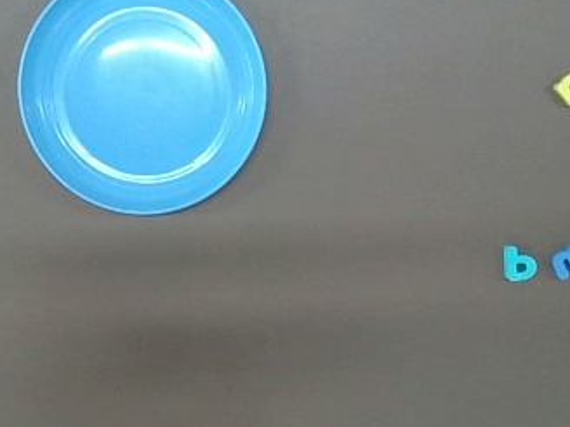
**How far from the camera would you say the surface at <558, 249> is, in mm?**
Roughly 610 millimetres

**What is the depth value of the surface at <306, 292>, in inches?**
Roughly 23 inches

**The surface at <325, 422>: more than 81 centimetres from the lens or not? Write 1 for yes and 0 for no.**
0

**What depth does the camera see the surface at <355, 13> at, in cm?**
Roughly 56 centimetres

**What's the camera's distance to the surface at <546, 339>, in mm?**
Roughly 622 millimetres

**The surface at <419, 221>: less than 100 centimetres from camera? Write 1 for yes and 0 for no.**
1

